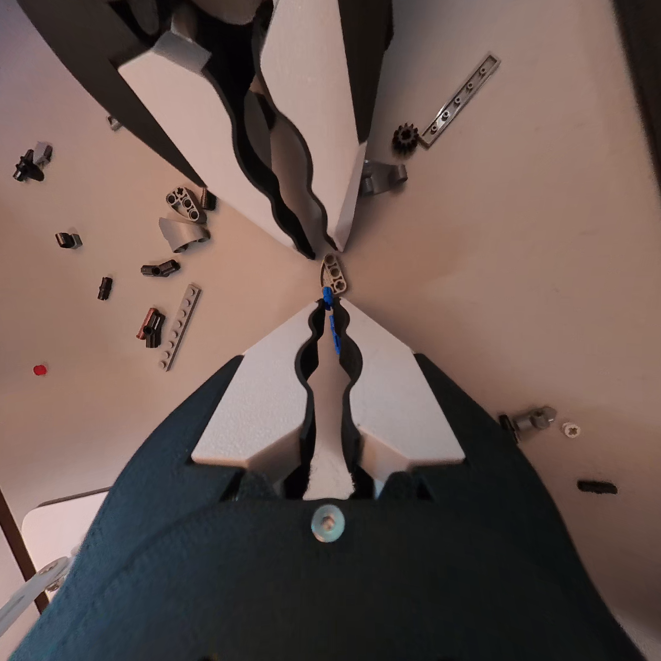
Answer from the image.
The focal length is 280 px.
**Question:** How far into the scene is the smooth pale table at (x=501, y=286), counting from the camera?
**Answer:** 6.0 in.

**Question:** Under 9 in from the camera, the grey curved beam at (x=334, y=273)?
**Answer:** Yes.

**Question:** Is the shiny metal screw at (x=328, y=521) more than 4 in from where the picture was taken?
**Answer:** No.

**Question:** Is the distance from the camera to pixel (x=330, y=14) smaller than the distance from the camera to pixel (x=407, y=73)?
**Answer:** Yes.

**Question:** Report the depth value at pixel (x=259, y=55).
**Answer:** 3.1 in.

